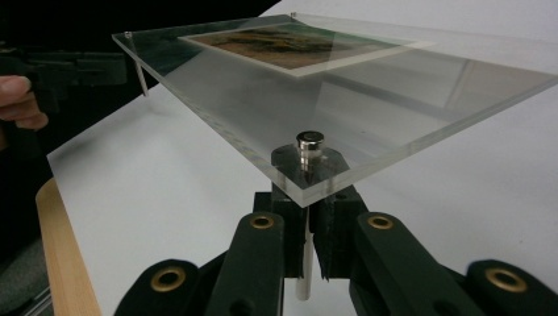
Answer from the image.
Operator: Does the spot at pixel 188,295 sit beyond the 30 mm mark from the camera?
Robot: yes
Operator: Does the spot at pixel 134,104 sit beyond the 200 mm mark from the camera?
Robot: yes
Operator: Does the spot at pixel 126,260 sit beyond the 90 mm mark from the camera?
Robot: yes
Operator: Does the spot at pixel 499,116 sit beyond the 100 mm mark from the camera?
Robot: yes
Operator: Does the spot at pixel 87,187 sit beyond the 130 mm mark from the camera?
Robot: yes
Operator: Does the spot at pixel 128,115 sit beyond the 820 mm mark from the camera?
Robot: no
